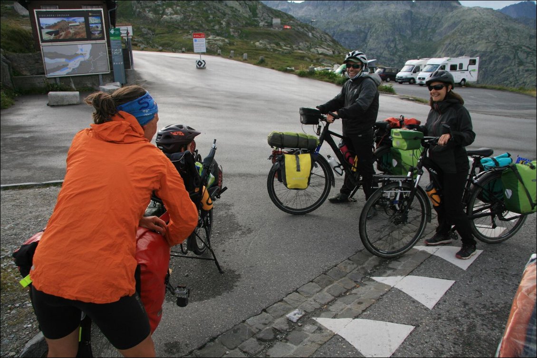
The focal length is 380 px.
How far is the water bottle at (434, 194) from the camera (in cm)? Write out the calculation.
Opposite edges: (428, 184), (439, 205)
Actual size ~ 29.6 cm
Apparent size = sqrt((439 - 428)**2 + (205 - 184)**2) = 24 px
Depth = focal length * actual size / apparent size = 380 * 29.6 / 24 = 468.7 cm
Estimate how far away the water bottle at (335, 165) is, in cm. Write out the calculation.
Opposite edges: (326, 155), (343, 173)
Actual size ~ 35.9 cm
Apparent size = sqrt((343 - 326)**2 + (173 - 155)**2) = 25 px
Depth = focal length * actual size / apparent size = 380 * 35.9 / 25 = 545.7 cm
